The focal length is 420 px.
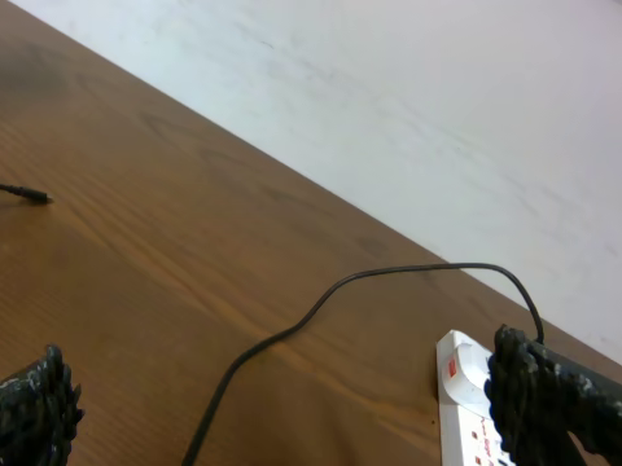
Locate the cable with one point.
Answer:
[289,332]

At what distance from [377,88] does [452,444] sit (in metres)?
0.425

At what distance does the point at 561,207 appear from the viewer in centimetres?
57.9

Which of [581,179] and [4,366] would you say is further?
[581,179]

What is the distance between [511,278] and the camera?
0.631 meters

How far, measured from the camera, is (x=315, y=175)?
0.636 m

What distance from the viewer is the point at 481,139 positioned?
0.565m

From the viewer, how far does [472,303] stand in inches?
22.15

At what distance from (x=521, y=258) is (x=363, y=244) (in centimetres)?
23.8

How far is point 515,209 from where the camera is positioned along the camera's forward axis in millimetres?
592

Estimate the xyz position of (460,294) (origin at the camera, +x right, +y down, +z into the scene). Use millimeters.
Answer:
(192, 80, 567)

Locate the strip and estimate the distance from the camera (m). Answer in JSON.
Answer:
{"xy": [467, 396], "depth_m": 0.348}

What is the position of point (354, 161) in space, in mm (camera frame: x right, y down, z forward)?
(61, -103, 614)

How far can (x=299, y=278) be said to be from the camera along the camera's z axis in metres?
0.426

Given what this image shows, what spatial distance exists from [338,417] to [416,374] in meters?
0.111

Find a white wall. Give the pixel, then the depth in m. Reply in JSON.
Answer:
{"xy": [404, 89], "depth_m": 0.559}

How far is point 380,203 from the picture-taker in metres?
0.633

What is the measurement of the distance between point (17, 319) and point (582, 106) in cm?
61.0

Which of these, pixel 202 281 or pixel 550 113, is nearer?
pixel 202 281

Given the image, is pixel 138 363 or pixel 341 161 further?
pixel 341 161
